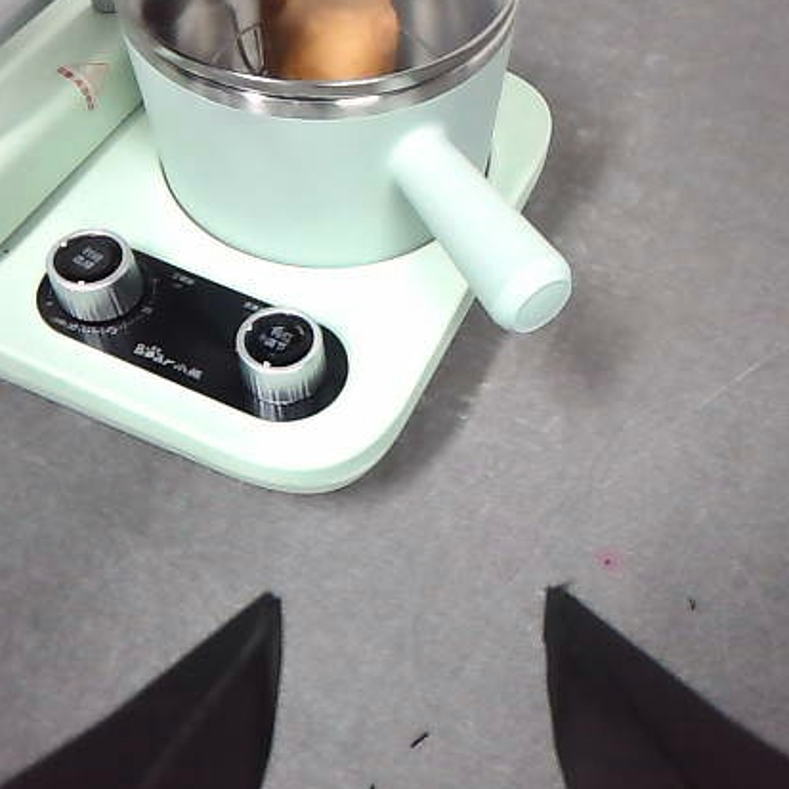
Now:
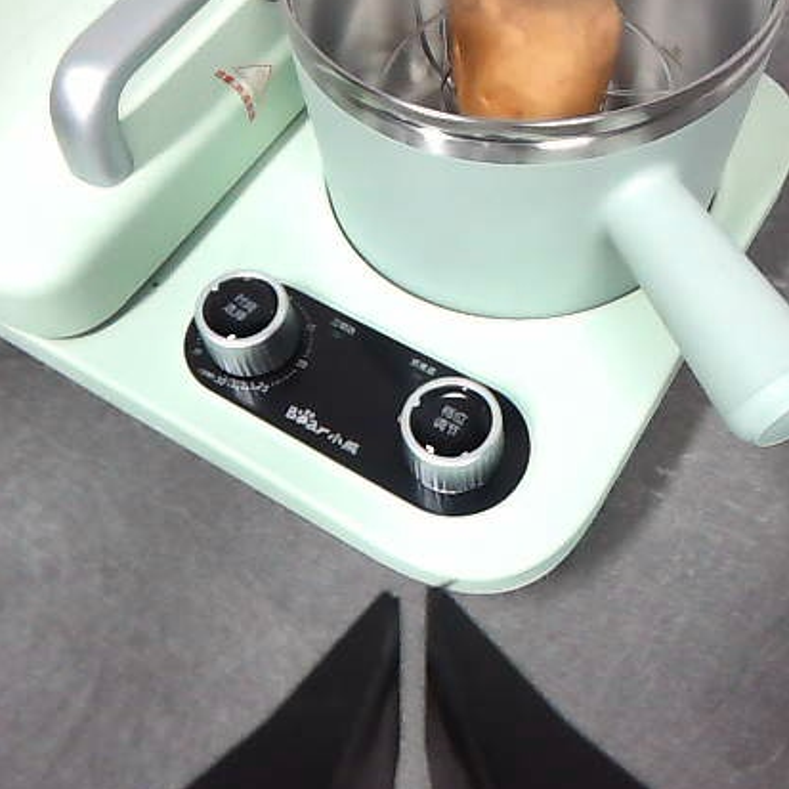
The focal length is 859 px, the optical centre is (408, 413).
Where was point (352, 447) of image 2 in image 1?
[196, 374]
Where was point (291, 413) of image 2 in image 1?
[139, 350]
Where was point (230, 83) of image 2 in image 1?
[70, 77]
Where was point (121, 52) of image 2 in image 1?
out of view
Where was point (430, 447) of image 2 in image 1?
[263, 362]
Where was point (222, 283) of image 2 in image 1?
[70, 240]
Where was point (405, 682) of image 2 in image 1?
[255, 582]
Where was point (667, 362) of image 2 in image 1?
[459, 294]
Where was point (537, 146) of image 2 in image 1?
[335, 103]
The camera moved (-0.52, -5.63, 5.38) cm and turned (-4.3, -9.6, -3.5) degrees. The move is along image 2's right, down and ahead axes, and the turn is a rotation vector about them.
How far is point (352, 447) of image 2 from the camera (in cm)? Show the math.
Match in image 1: (196, 374)
Lens distortion: small
With the camera's turn undone = (196, 374) rotated by (4.3, 9.6, 3.5) degrees = (348, 303)
Disparity in y = 303 - 447 = -144 px
Pixels from centre = 303 - 413 = -110 px
Depth = (focal length * move down - pixels from centre * move ahead) / disparity = (859 * (-5.63) - (-110) * 5.38) / (-144) = (-4836.17 - (-591.8)) / (-144) = -4244.37 / (-144) = 29.5 cm
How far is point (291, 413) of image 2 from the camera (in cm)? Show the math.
Match in image 1: (139, 350)
Lens distortion: small
With the camera's turn undone = (139, 350) rotated by (4.3, 9.6, 3.5) degrees = (295, 277)
Disparity in y = 277 - 413 = -136 px
Pixels from centre = 277 - 413 = -136 px
Depth = (focal length * move down - pixels from centre * move ahead) / disparity = (859 * (-5.63) - (-136) * 5.38) / (-136) = (-4836.17 - (-731.68)) / (-136) = -4104.49 / (-136) = 30.2 cm
